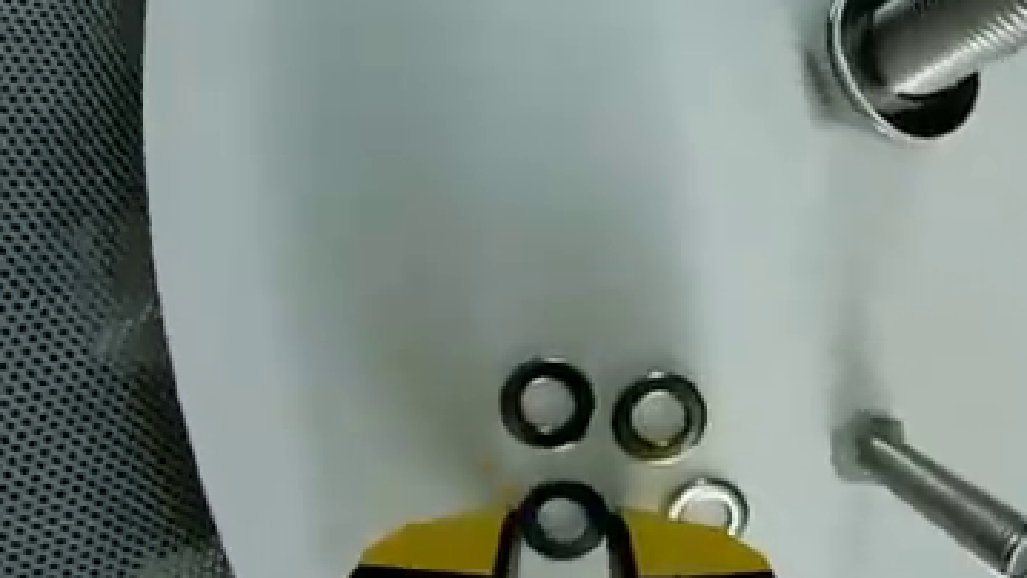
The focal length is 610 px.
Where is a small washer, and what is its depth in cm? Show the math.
Pixel: (659, 384)
Endpoints: (613, 417), (705, 417)
Size in pixels = 705 − 613 = 92 px
Physical size ≈ 1.9 cm
Depth = focal length × physical size / size in pixels = 610 × 1.9 / 92 = 12.6 cm
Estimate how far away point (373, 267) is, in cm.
12.5
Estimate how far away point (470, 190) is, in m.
0.12
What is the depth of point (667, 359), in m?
0.12
